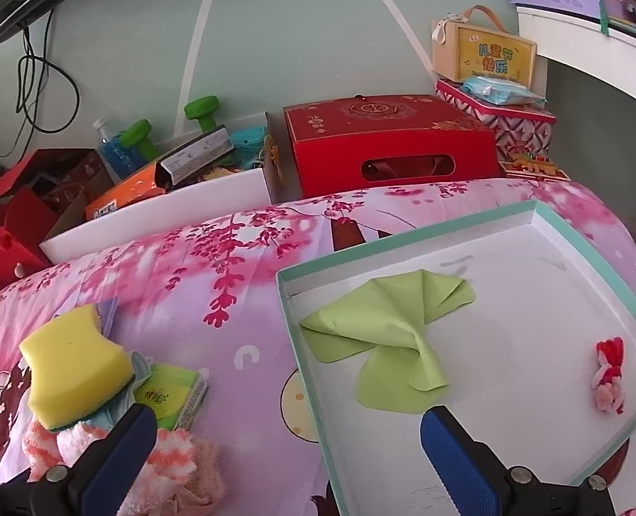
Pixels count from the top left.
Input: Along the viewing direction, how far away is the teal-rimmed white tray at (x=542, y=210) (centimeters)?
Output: Around 28.4 cm.
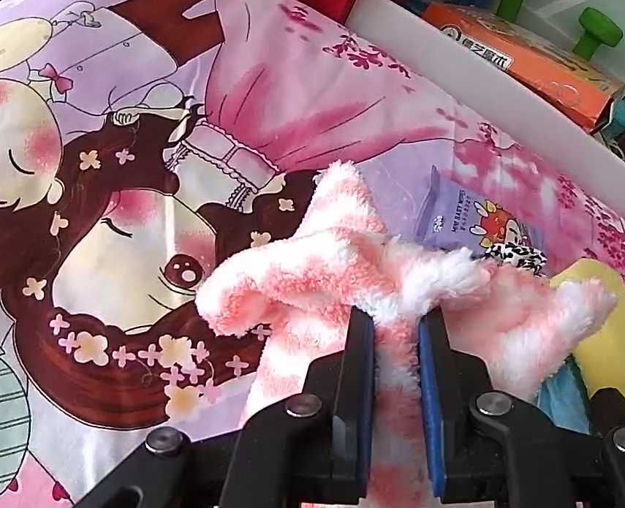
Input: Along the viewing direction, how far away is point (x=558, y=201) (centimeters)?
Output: Around 36.2 cm.
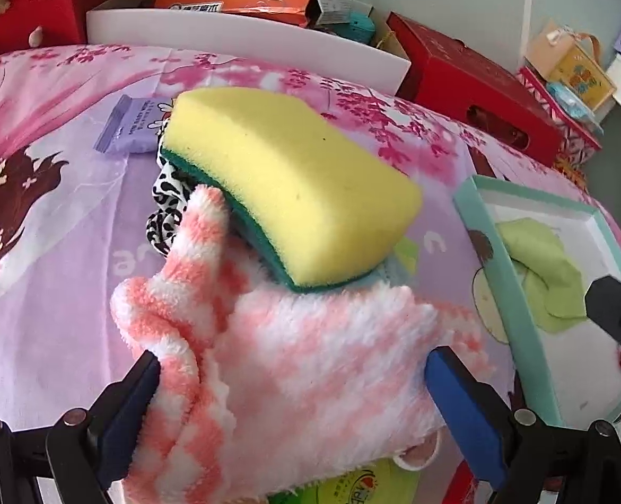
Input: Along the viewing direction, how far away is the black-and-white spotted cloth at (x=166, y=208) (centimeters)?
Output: Around 13.3 cm.
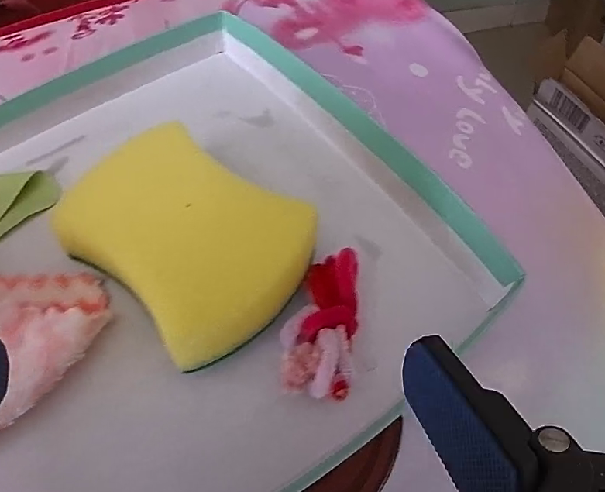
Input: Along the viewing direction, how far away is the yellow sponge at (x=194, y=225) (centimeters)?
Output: Around 17.5 cm.
